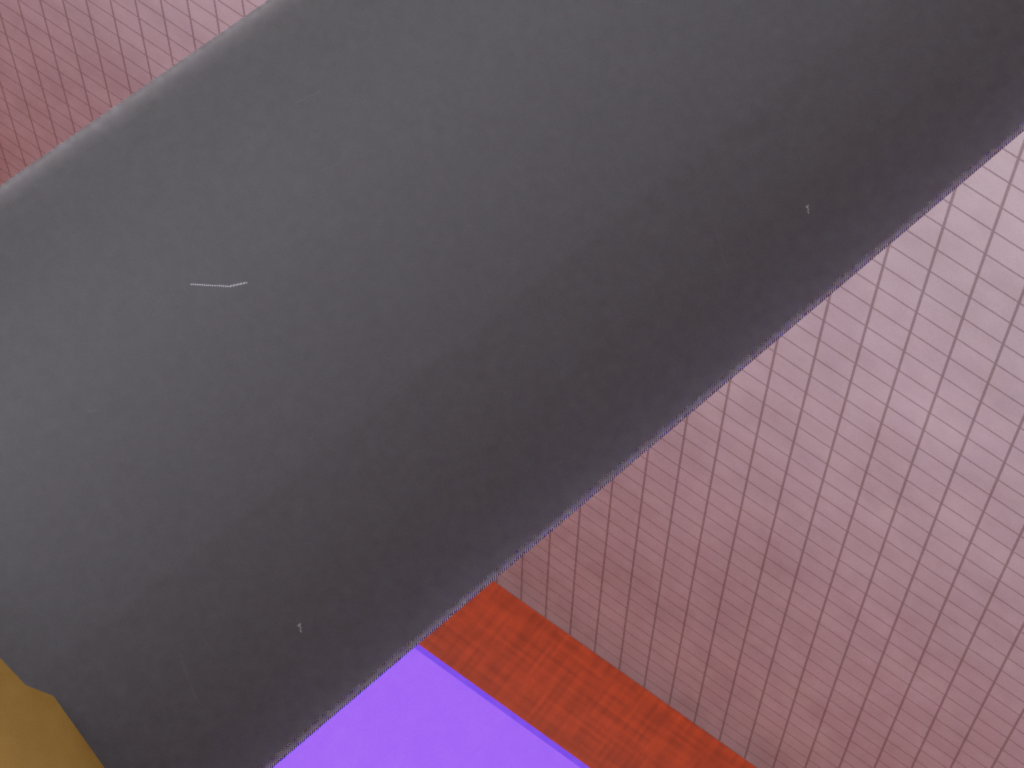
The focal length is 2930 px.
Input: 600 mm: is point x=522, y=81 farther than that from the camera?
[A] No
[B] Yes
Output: [A] No
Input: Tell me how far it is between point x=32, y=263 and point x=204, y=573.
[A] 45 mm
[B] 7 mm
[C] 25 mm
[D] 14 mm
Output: [A] 45 mm
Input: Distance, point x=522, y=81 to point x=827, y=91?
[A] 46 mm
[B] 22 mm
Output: [A] 46 mm
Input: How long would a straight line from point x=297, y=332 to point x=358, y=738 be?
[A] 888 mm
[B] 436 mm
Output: [B] 436 mm
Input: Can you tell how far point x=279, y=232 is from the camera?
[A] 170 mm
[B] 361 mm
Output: [B] 361 mm
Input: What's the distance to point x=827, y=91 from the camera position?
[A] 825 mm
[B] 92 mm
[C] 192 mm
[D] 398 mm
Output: [D] 398 mm
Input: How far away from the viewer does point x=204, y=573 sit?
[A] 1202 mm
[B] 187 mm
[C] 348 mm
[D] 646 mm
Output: [C] 348 mm
